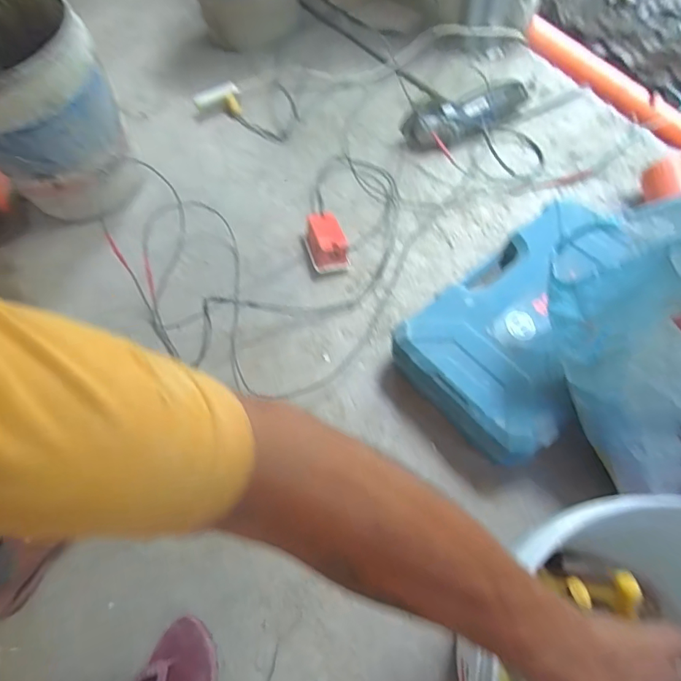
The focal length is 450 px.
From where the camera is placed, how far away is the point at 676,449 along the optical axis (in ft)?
1.80

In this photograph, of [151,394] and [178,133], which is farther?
[178,133]

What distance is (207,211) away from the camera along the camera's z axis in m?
0.92

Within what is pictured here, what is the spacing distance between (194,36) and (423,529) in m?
1.56

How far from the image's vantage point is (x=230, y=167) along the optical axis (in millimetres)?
1069

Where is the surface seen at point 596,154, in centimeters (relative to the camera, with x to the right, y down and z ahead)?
(52.7, -38.4, 92.7)

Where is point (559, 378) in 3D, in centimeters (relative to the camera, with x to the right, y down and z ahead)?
(30.3, 5.3, 62.2)

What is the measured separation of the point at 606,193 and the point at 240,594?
985 mm

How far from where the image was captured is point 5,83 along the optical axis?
72.7 cm

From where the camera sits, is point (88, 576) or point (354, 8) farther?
point (354, 8)

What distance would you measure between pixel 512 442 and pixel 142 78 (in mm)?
1294

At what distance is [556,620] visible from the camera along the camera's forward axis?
0.24 meters

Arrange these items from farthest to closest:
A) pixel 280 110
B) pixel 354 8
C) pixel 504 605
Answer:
pixel 354 8, pixel 280 110, pixel 504 605

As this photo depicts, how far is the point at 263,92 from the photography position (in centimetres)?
114.0

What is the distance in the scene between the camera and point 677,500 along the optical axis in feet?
1.16

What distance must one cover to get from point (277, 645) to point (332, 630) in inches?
2.97

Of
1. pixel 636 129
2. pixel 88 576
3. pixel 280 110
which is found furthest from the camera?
pixel 280 110

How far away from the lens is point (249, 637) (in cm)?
60.8

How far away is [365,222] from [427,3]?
680 millimetres

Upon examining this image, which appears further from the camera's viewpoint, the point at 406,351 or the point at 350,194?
the point at 350,194

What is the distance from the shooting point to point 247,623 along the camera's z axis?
0.62 meters

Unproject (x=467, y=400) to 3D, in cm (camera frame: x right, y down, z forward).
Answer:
(17.9, 8.4, 63.5)

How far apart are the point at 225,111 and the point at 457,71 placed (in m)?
0.58
